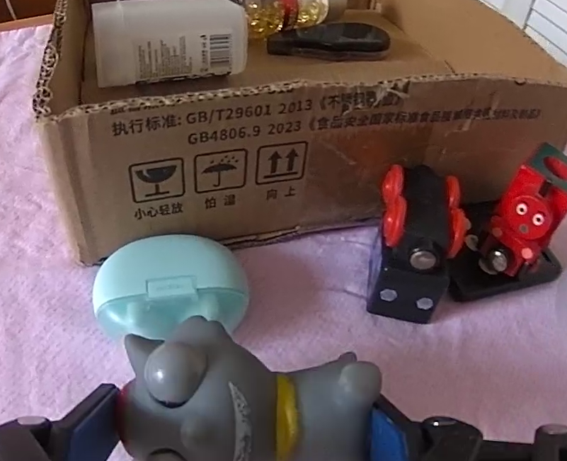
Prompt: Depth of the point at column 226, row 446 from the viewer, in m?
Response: Approx. 0.118 meters.

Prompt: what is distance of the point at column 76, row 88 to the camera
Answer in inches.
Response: Approx. 10.0 inches.

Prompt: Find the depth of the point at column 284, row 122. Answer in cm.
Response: Approx. 19.0 centimeters.

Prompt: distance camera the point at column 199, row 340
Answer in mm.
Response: Approx. 132 millimeters.

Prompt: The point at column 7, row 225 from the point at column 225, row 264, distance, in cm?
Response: Approx. 11.3 centimeters.

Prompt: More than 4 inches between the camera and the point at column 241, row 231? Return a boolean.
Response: True

